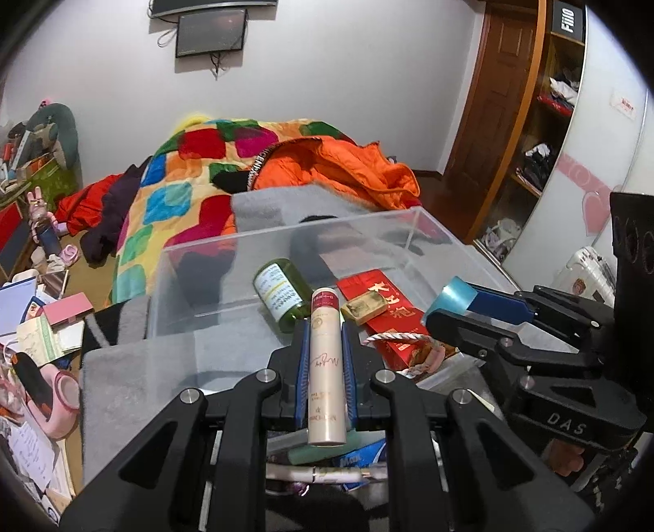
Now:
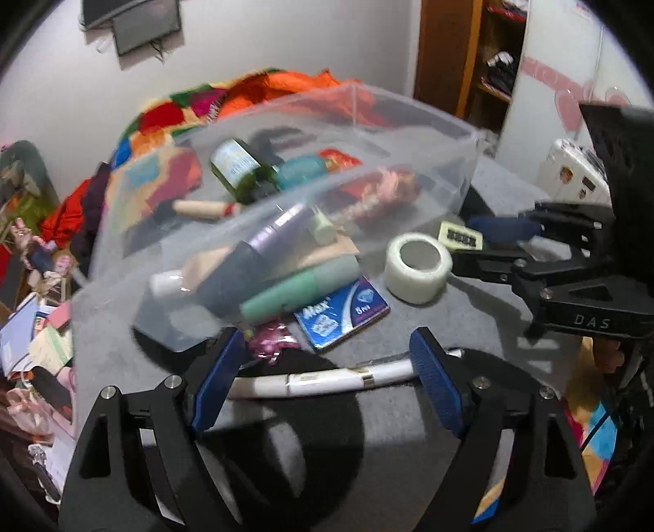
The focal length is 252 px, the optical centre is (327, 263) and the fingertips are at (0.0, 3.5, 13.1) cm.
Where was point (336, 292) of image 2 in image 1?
[367, 448]
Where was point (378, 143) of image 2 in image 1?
[426, 275]
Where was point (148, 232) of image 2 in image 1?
[182, 313]
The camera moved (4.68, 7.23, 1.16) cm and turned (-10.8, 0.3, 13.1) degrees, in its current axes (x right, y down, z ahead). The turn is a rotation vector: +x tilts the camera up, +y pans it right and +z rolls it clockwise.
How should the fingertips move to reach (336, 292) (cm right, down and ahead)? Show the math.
In image 1: (367, 448)
Lens distortion: too large to triangulate
Depth ≈ 14.7 cm
Right of the camera = (x - centre x) × depth / focal length = (336 - 327) × 14.7 / 252 = 0.5 cm
Down from the camera = (y - centre y) × depth / focal length = (292 - 263) × 14.7 / 252 = 1.7 cm
Offset = (right, down, depth) - fingertips = (0.5, 1.7, 14.7) - (0.0, 3.5, 13.1) = (0.5, -1.8, 1.6) cm
Would closing now pinch that exact spot? no
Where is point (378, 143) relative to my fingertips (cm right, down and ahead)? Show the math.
In image 1: (426, 275)
Lens distortion: too large to triangulate
Depth ≈ 25.0 cm
Right of the camera ≈ 5.6 cm
Down from the camera ≈ -13.3 cm
Offset = (right, down, depth) - fingertips = (5.6, -13.3, 25.0) - (0.0, 3.5, 13.1) = (5.6, -16.8, 11.9) cm
Would closing now pinch that exact spot? no
